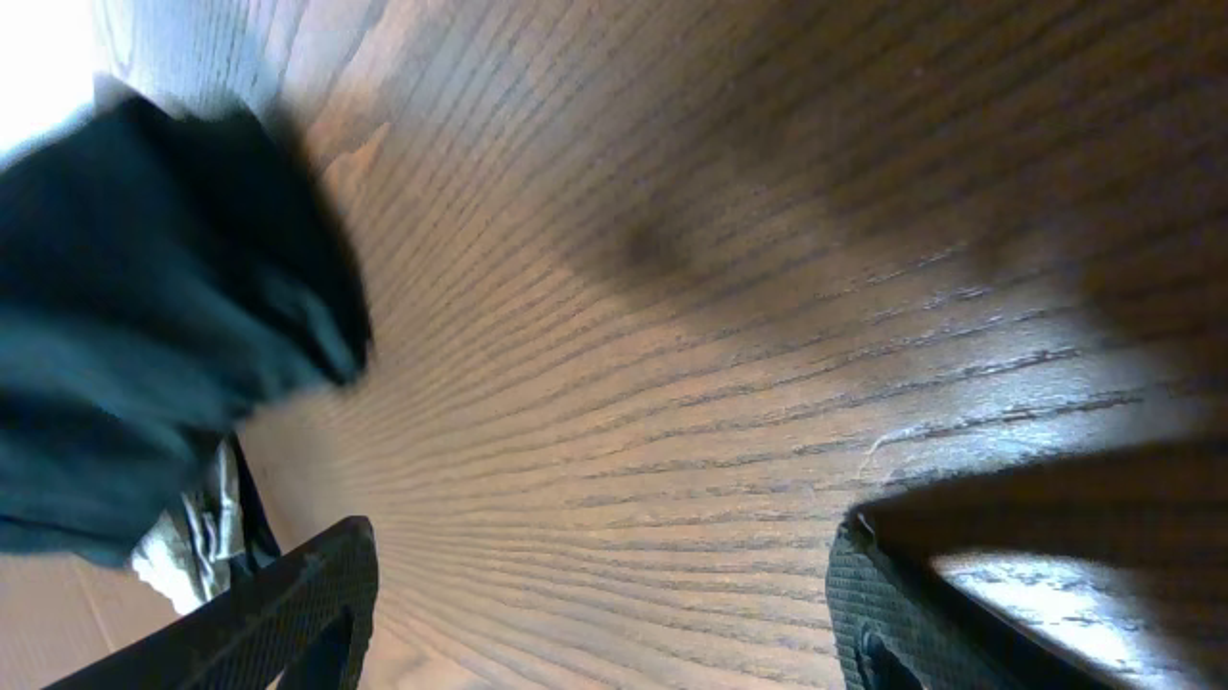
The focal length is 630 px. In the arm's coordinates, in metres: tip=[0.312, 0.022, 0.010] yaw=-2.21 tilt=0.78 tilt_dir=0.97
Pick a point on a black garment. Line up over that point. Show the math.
Black garment: pixel (185, 305)
Spot straight below the gripper: (715, 488)
Gap right in the image ≈ -0.174 m
Gap up in the image ≈ -0.004 m
Image right, in the arm's axes = (cos(yaw), sin(yaw)) = (cos(-2.21), sin(-2.21)) = (-0.597, -0.803)
Image up, in the arm's axes = (-sin(yaw), cos(yaw)) = (0.803, -0.597)
Move = gap right · image right + gap up · image up = -0.174 · (-0.597, -0.803) + (-0.004) · (0.803, -0.597) = (0.101, 0.142) m
Target = tip + move = (0.312, 0.022) + (0.101, 0.142) = (0.413, 0.164) m
Distance to move = √(0.101² + 0.142²) = 0.174 m
Lined up before the move (within 0.02 m)? 0.174 ≥ 0.02, so no
